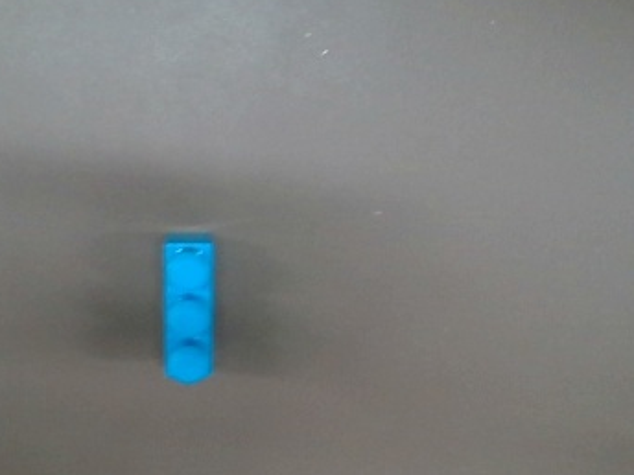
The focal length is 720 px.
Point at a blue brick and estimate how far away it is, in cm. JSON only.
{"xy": [188, 253], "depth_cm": 46.3}
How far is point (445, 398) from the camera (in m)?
0.55
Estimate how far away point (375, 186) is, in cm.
50.4
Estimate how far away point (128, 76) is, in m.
0.47
